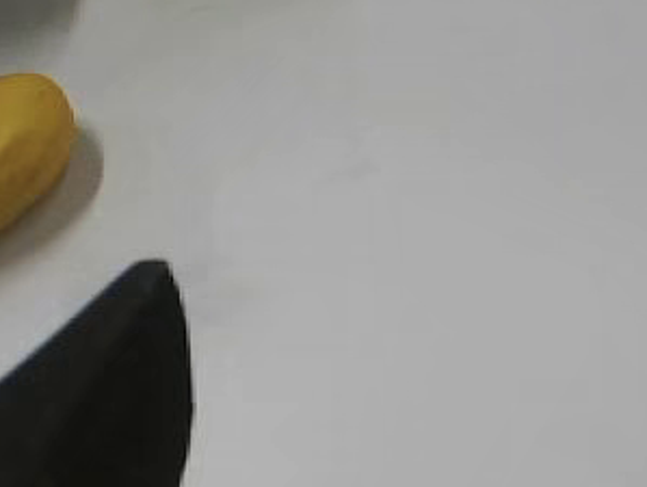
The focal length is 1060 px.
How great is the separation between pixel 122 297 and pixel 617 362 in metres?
0.279

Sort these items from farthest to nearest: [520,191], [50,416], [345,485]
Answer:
[520,191] > [345,485] > [50,416]

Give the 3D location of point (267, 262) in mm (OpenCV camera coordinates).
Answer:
(-20, 7, 396)

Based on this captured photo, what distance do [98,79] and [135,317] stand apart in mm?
362

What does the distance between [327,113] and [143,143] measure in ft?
0.240

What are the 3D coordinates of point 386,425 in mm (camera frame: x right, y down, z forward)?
(21, 59, 358)

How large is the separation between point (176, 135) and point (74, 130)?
40mm

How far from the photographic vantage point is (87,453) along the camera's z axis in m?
0.094

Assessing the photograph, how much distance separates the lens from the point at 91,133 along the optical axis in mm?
437

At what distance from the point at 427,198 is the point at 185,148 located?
0.099m

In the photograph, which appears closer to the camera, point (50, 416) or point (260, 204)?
point (50, 416)

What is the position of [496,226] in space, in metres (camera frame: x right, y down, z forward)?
(0.064, -0.006, 0.393)

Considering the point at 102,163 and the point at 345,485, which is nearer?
the point at 345,485

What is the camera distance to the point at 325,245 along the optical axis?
397mm

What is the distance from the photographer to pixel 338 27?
17.93 inches

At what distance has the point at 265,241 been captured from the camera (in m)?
0.401

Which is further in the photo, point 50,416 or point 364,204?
point 364,204

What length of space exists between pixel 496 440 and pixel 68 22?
26.1cm

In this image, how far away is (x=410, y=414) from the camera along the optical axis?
1.179 ft

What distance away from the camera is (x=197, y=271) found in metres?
0.397

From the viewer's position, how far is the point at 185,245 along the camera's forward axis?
0.404 m

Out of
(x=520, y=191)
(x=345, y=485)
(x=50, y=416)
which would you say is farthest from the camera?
(x=520, y=191)

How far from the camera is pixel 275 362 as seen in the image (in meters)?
0.375
